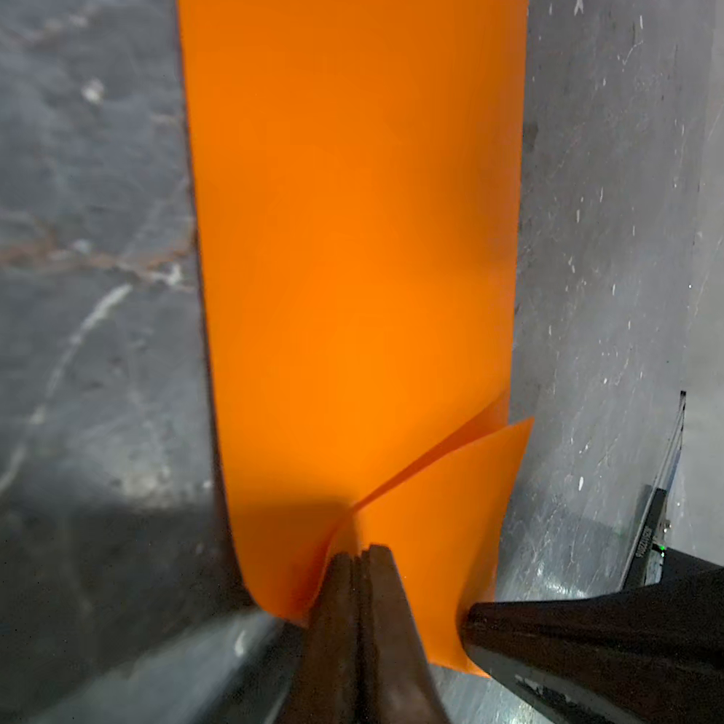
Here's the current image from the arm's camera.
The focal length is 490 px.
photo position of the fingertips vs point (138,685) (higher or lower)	higher
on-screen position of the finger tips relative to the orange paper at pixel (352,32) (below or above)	below
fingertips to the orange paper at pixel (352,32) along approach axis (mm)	32
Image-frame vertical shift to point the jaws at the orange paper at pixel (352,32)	up
